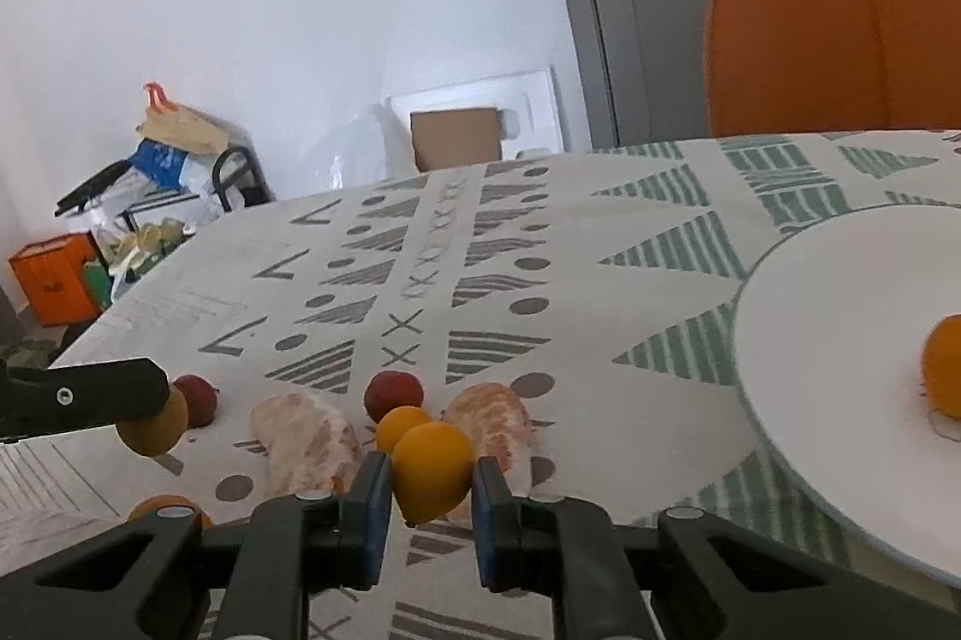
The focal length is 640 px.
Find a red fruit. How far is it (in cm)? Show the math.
Location: (391, 389)
Opposite edges: (364, 403), (419, 382)
Apparent size = √((419 − 364)² + (403 − 382)²) = 59 px
True size ≈ 2.5 cm
Distance = focal length × true size / apparent size = 640 × 2.5 / 59 = 27.1 cm
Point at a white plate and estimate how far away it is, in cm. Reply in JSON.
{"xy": [857, 285], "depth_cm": 22.7}
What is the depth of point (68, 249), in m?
2.084
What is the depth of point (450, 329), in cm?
30.8
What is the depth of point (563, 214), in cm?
38.6
